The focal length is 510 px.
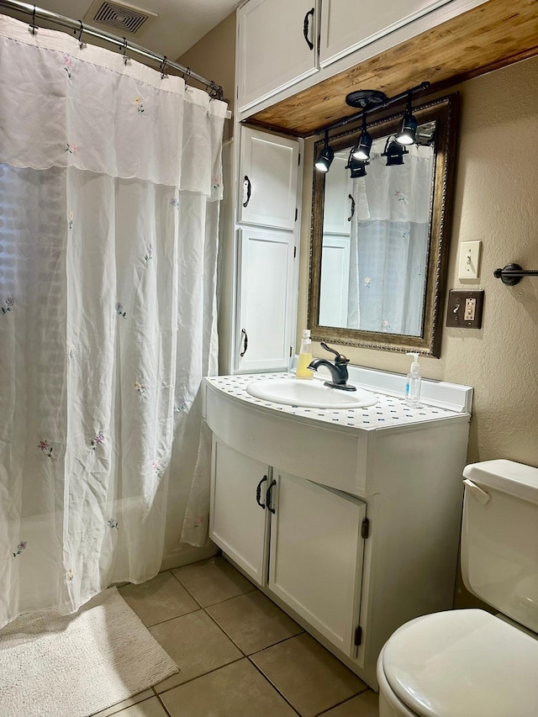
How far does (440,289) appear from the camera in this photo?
5.70 ft

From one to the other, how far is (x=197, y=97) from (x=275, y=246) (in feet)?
2.22

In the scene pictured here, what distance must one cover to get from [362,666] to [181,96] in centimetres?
210

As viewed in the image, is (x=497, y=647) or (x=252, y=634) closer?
(x=497, y=647)

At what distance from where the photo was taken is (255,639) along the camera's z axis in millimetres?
1820

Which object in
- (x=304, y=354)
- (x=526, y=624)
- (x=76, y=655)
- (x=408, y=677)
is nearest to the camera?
(x=408, y=677)

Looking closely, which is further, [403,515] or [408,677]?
[403,515]

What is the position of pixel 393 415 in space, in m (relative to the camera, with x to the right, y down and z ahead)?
(0.39, 0.18, 1.59)

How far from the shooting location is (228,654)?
5.72 ft

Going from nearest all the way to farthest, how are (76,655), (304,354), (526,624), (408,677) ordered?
1. (408,677)
2. (526,624)
3. (76,655)
4. (304,354)

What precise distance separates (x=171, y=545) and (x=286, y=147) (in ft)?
6.01

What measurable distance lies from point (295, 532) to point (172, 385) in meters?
0.77

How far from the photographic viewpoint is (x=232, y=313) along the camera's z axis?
7.32 ft

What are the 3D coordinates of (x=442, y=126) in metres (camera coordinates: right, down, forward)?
(0.58, -0.77, 1.70)

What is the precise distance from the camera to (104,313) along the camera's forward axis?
6.18 feet

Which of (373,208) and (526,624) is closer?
(526,624)

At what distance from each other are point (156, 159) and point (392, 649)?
1784 mm

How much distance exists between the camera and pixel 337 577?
1.59 m

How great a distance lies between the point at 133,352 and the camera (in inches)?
78.2

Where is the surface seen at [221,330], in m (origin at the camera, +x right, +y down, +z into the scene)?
(-0.22, -0.13, 2.33)

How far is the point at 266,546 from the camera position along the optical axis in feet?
6.23

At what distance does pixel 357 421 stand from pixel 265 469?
20.0 inches

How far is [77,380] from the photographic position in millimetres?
1861
